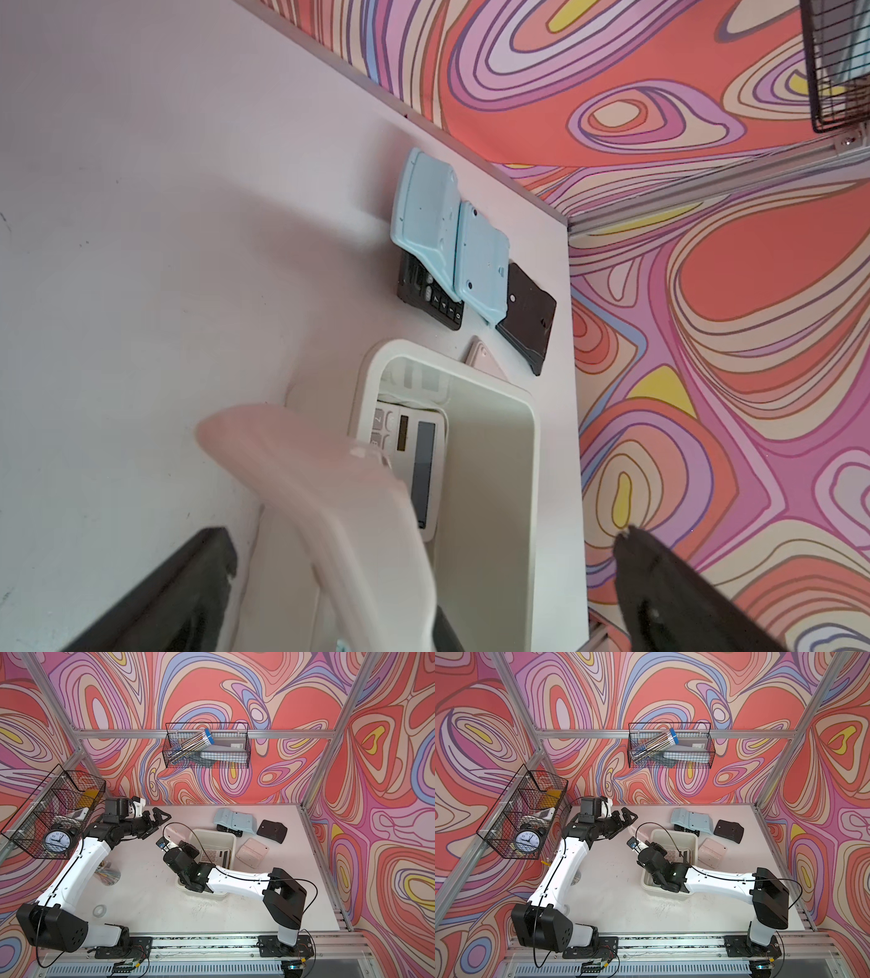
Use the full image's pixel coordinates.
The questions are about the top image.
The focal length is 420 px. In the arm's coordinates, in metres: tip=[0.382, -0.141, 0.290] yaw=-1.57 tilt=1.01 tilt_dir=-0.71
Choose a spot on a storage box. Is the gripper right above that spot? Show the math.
Storage box: pixel (524, 469)
Going straight down, the gripper lands at: (130, 465)
Error right in the picture ≈ 0.285 m
Error up in the picture ≈ -0.014 m
Picture right, in the arm's axes = (cos(yaw), sin(yaw)) = (cos(-1.57), sin(-1.57)) = (0.001, -1.000)
Picture up, in the arm's axes = (-sin(yaw), cos(yaw)) = (1.000, 0.001)
Move = error right × picture right + error up × picture up = 0.285 × (0.001, -1.000) + (-0.014) × (1.000, 0.001) = (-0.014, -0.285) m
New position = tip + move = (0.382, -0.141) + (-0.014, -0.285) = (0.368, -0.426) m
Distance to move = √((-0.014)² + (-0.285)²) = 0.285 m
Lined up (within 0.02 m)? 0.285 ≥ 0.02, so no
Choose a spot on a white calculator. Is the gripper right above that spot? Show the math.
White calculator: pixel (415, 455)
Going straight down, the gripper lands at: (130, 465)
Error right in the picture ≈ 0.269 m
Error up in the picture ≈ -0.007 m, after correcting for the viewing angle (in raw pixels, the point is above the landing spot)
Picture right, in the arm's axes = (cos(yaw), sin(yaw)) = (cos(-1.57), sin(-1.57)) = (0.001, -1.000)
Picture up, in the arm's axes = (-sin(yaw), cos(yaw)) = (1.000, 0.001)
Move = error right × picture right + error up × picture up = 0.269 × (0.001, -1.000) + (-0.007) × (1.000, 0.001) = (-0.007, -0.269) m
New position = tip + move = (0.382, -0.141) + (-0.007, -0.269) = (0.375, -0.410) m
Distance to move = √((-0.007)² + (-0.269)²) = 0.269 m
Lined up (within 0.02 m)? 0.269 ≥ 0.02, so no
